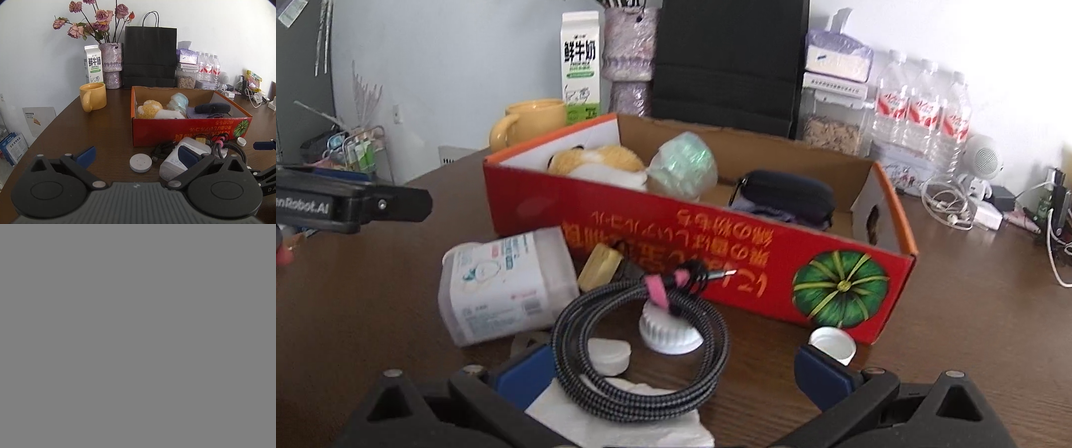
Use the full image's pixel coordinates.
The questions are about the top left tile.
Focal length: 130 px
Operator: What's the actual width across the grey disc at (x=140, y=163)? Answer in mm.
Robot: 40 millimeters
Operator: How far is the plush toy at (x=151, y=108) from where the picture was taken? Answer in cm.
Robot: 30.4 centimeters
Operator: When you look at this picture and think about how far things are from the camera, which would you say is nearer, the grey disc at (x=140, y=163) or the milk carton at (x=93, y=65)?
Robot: the grey disc
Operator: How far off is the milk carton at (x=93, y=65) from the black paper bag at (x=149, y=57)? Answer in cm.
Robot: 27.1 centimeters
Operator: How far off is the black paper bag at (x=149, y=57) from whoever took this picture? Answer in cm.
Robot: 57.5 centimeters
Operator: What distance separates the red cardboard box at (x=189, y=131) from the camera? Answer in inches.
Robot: 9.8 inches
